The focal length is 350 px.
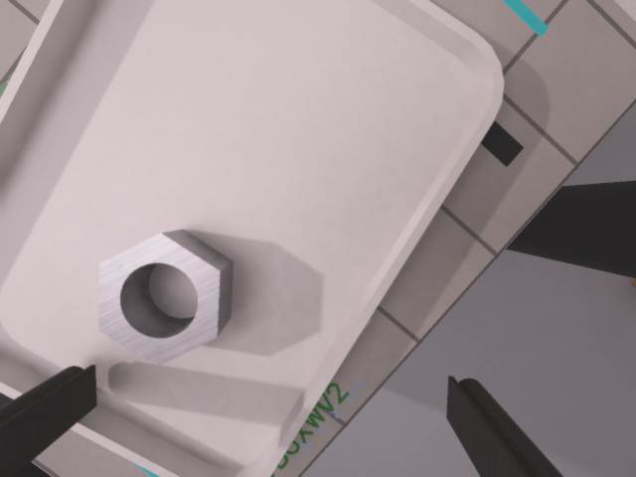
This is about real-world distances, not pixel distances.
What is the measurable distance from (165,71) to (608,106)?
140 mm

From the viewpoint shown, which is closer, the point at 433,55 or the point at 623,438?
the point at 433,55

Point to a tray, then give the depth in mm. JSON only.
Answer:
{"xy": [239, 166], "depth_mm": 108}

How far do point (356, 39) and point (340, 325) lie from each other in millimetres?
89

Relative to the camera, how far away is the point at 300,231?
0.110 meters

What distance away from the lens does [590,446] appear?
1.104 metres

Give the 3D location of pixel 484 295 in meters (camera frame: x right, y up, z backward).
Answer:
(0.503, -0.173, -1.050)

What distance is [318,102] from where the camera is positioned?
10.6 cm

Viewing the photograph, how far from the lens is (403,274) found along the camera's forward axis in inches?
4.53

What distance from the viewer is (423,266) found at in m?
0.115

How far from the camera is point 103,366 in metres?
0.113

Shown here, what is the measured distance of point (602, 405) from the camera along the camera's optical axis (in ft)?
3.581

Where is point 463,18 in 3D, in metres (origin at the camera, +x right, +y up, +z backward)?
(0.045, 0.068, -0.108)

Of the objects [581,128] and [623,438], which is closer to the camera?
[581,128]

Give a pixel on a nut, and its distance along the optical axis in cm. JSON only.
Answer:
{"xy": [138, 308], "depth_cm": 10.2}

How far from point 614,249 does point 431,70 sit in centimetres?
29.8

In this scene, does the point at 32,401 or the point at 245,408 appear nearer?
the point at 32,401

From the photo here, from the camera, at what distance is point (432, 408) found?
3.546 ft

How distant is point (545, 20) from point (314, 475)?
128.1cm
